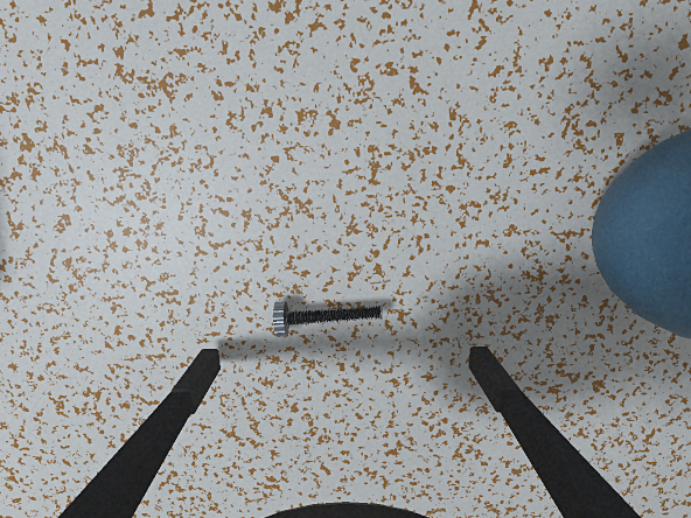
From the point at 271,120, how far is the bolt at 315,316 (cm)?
7.9 cm.
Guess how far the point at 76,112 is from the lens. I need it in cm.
13.2 cm.
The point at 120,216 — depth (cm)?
14.2 cm.
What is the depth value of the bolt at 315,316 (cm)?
14.4 cm.
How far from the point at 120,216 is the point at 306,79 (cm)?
9.2 cm.
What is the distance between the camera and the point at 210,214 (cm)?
14.2 cm.
